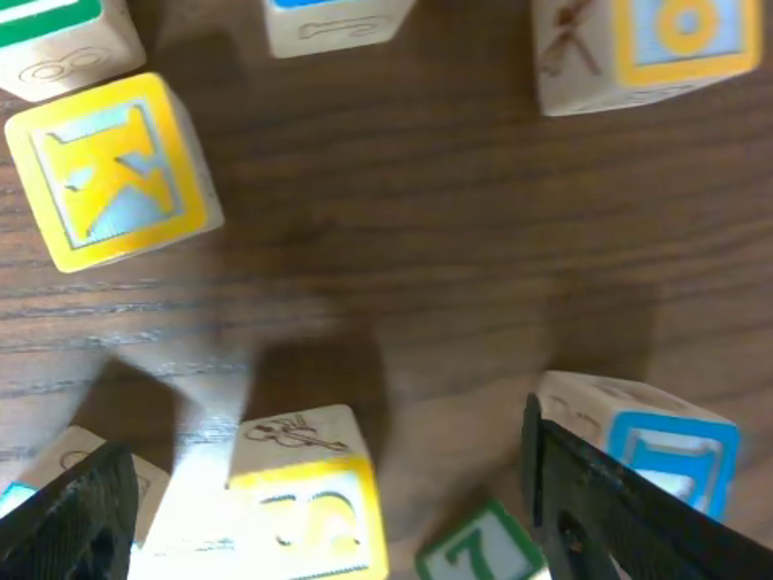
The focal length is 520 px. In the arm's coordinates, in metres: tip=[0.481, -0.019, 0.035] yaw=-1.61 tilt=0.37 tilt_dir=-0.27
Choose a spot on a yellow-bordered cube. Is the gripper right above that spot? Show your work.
Yellow-bordered cube: at (290, 474)
Where the gripper would land: (312, 453)
Gap right in the image ≈ -0.004 m
Gap up in the image ≈ -0.004 m
Image right, in the arm's axes = (cos(yaw), sin(yaw)) = (cos(-1.61), sin(-1.61)) = (-0.039, -0.999)
Image up, in the arm's axes = (-sin(yaw), cos(yaw)) = (0.999, -0.039)
Move = gap right × image right + gap up × image up = -0.004 × (-0.039, -0.999) + (-0.004) × (0.999, -0.039) = (-0.004, 0.004) m
Goal = tip + move = (0.481, -0.019) + (-0.004, 0.004) = (0.477, -0.015) m
Length of the move = √((-0.004)² + 0.004²) = 0.006 m
Lined up (within 0.02 m)? 0.006 < 0.02, so yes
